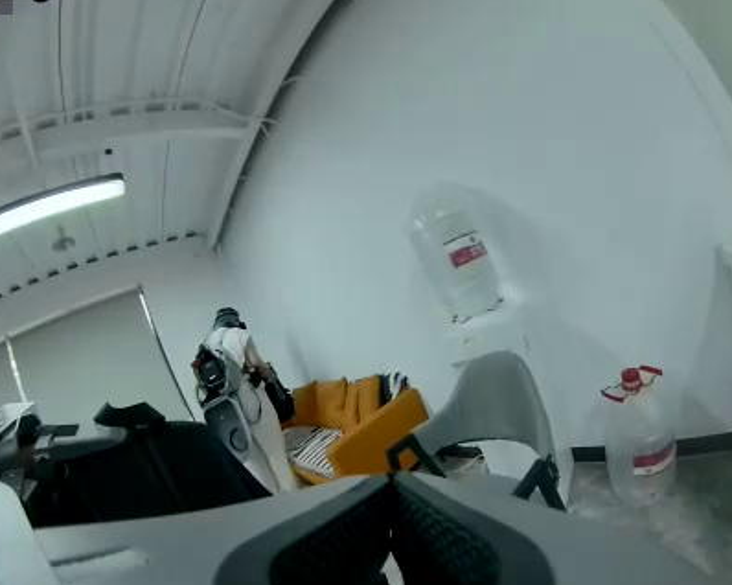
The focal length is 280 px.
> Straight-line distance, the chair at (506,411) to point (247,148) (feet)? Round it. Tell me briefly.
That's roughly 9 ft.
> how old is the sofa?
Can't tell its age from a photo.
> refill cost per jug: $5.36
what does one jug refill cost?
One refill costs $5.36.
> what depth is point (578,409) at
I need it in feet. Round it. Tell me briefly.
It's roughly 3 ft from the lens.
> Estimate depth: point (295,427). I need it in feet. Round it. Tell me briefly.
Close to 8 ft.
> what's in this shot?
A tilted wide-angle view of a white-walled room, with gripper fingers at the bottom edge, a grey chair, an orange sofa, large clear plastic bottles and a person wearing gear on their back.
